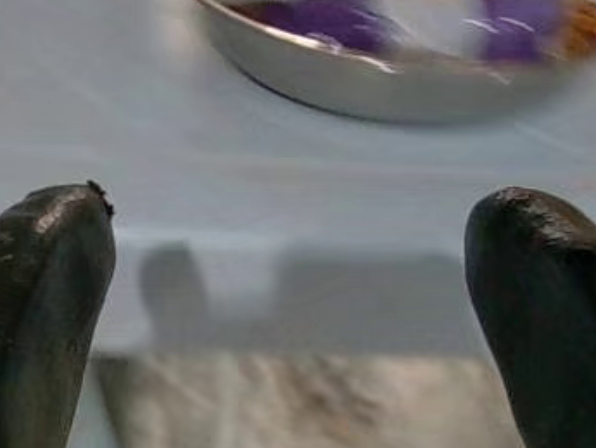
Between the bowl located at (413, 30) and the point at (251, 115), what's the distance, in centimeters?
About 6.2 cm.
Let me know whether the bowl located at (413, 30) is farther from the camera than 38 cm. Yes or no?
No.
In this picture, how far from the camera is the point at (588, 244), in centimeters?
About 7.8 cm.
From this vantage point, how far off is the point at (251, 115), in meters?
About 0.243 m.
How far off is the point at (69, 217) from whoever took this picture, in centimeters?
About 8.6 cm.
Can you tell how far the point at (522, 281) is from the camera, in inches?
About 3.4 in.
